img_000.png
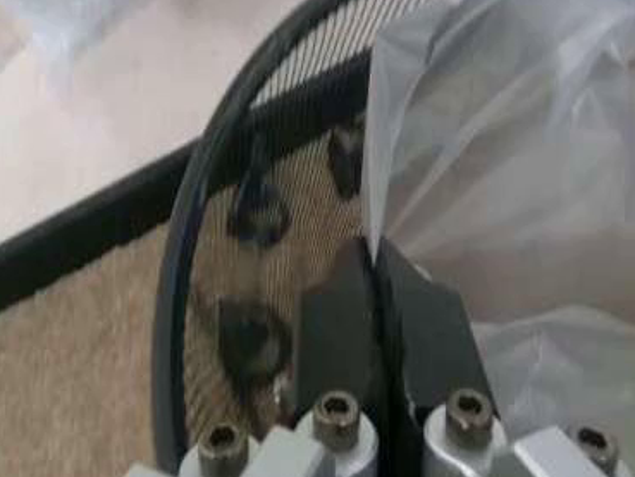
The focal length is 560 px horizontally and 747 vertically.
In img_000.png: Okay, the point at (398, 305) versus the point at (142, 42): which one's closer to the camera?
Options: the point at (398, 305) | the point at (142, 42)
the point at (398, 305)
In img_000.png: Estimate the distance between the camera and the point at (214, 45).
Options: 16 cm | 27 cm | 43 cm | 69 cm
43 cm
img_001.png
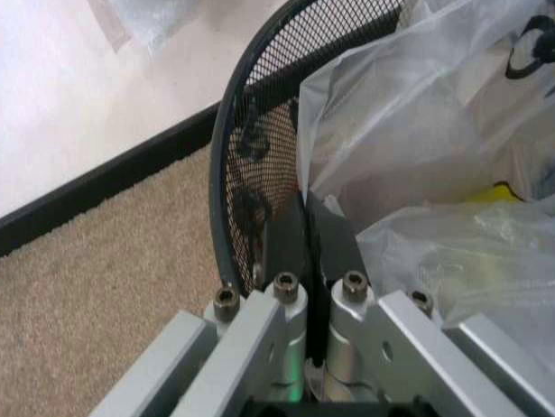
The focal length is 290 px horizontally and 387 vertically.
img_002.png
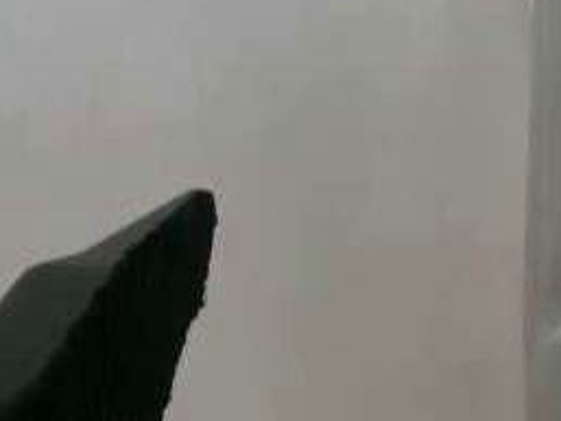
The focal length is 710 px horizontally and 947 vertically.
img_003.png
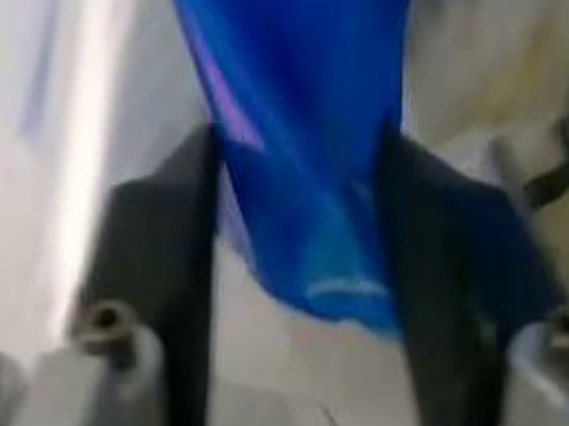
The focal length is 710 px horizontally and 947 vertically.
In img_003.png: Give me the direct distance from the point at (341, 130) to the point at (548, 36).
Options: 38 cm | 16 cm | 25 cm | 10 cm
16 cm
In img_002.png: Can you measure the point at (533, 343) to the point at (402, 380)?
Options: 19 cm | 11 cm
11 cm
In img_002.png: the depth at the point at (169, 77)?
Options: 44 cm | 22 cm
44 cm
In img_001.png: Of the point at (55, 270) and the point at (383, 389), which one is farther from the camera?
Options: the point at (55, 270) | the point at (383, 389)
the point at (55, 270)
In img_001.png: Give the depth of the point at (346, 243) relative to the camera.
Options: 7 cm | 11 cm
11 cm
